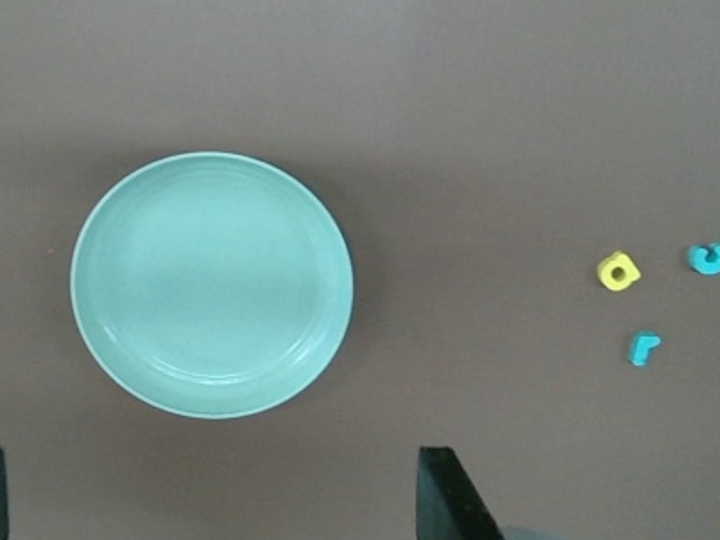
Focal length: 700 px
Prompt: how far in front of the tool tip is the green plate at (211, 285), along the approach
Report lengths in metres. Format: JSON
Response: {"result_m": 0.345}

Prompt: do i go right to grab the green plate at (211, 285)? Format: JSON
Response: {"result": false}

